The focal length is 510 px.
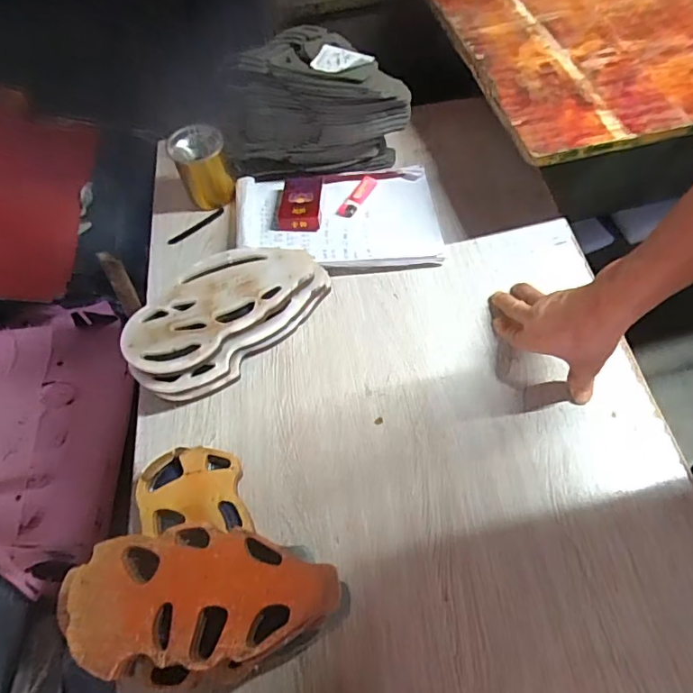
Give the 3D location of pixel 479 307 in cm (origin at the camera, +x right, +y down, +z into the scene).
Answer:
(17.0, -4.9, 64.4)

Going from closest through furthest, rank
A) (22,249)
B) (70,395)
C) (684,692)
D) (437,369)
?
(684,692) → (437,369) → (70,395) → (22,249)

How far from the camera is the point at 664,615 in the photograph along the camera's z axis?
0.453 metres

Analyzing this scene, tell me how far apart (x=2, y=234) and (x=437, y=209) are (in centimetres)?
128.5

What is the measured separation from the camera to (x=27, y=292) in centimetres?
146.6

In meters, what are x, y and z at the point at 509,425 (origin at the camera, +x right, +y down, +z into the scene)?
(0.180, 0.087, 0.559)

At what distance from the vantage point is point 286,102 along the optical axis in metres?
0.670

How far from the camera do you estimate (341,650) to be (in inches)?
18.12

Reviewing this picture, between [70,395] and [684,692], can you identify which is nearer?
[684,692]

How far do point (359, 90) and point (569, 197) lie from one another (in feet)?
3.378

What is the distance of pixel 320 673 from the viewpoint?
45.1 cm

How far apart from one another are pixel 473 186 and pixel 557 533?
0.498 meters

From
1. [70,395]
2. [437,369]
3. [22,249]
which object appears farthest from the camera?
[22,249]

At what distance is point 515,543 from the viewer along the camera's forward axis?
1.629ft

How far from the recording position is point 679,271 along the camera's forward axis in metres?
0.418

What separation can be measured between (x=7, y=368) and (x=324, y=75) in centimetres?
114.3

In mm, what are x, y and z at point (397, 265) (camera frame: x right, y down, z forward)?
(67, -106, 664)

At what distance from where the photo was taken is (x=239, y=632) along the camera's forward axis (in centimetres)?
37.8

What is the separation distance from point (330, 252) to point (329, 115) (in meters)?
0.181

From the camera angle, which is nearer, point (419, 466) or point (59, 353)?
point (419, 466)

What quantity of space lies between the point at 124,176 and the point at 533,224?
4.098 ft

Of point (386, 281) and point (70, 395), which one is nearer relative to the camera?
point (386, 281)

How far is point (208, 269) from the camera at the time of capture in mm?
599
